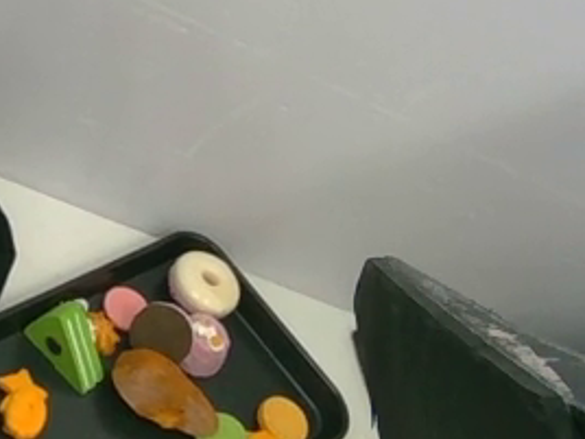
If I'm looking through this camera, how far away is the spot at 265,212?
a: 905 mm b: 480 mm c: 254 mm
Answer: a
In three-dimensional space, how far apart are the spot at 439,278 and the spot at 25,180?
a: 262 mm b: 422 mm c: 162 mm
Answer: b
Let me know the depth of the spot at 361,160.
a: 869 mm b: 517 mm c: 1463 mm d: 307 mm
Answer: a
closer one? the spot at 25,180 / the spot at 439,278
a: the spot at 25,180 b: the spot at 439,278
Answer: a
I need to know which is nearer the camera, the spot at 99,219 or the spot at 166,396.
a: the spot at 166,396 b: the spot at 99,219
Answer: a
